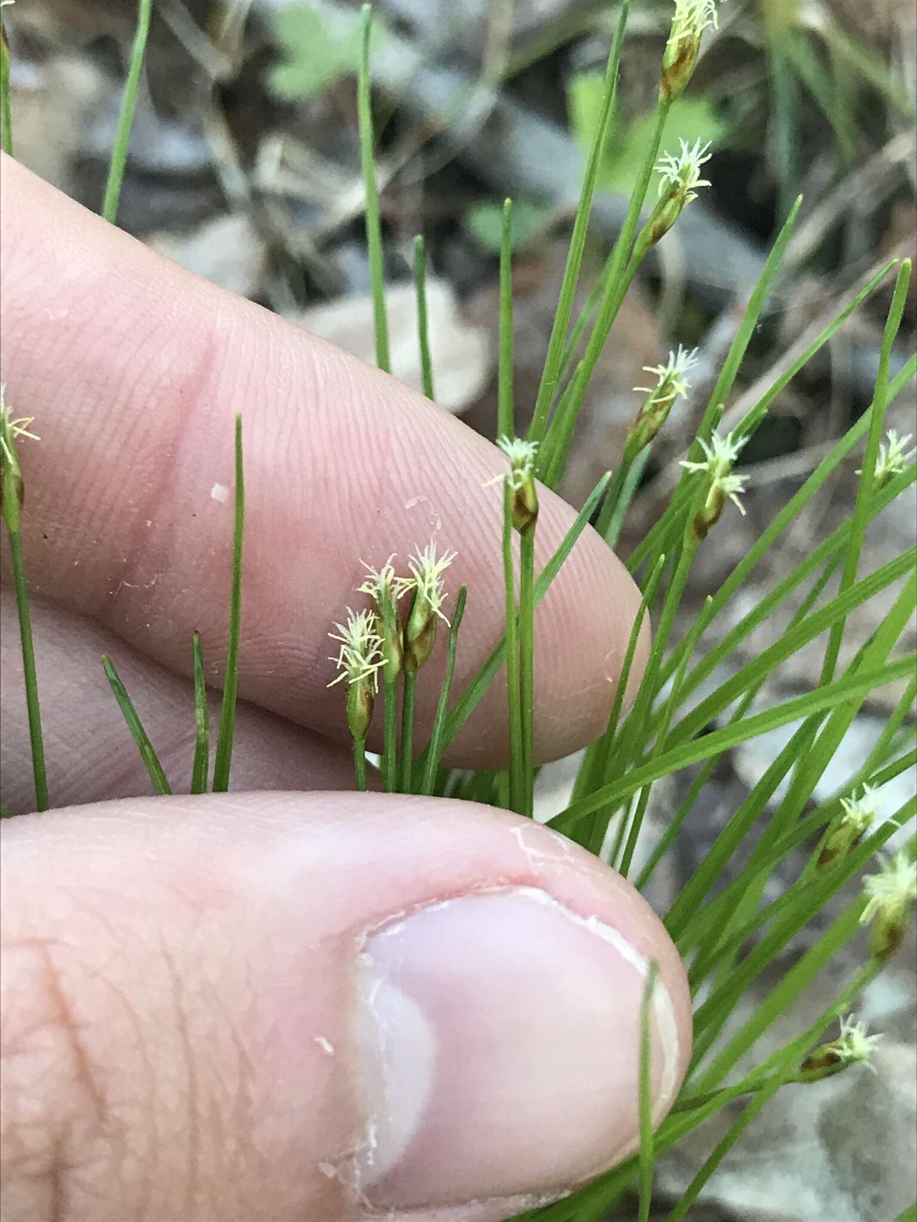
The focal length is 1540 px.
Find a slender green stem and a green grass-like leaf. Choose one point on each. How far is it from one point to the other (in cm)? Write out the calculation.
Slender green stem: pixel (606, 311), depth ~ 8.0 cm
Green grass-like leaf: pixel (231, 644), depth ~ 7.8 cm
Offset across the image ~ 2.6 cm
Depth offset = 8.0 - 7.8 = 0.2 cm
Distance = sqrt(offset across the image**2 + depth offset**2) = sqrt(2.6**2 + 0.2**2) = 2.6 cm
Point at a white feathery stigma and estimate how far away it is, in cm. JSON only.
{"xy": [357, 649], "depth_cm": 7.3}
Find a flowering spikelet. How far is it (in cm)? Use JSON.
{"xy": [424, 604], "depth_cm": 7.2}
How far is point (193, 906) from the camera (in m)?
0.077
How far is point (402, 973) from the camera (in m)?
0.080
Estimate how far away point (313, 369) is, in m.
0.101
